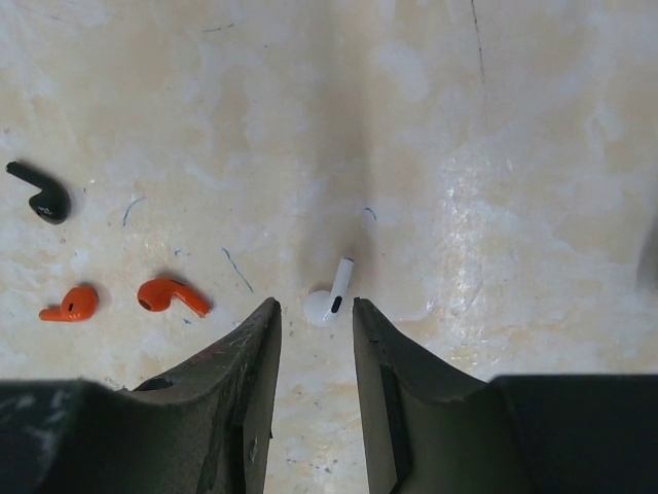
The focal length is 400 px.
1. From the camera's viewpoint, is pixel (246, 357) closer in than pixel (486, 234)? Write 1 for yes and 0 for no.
1
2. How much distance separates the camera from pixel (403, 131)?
About 16.0 cm
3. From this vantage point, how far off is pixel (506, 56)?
About 14.9 cm
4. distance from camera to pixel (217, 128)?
About 16.7 cm
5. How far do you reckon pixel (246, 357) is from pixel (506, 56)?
About 14.1 cm
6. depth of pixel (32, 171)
About 17.6 cm
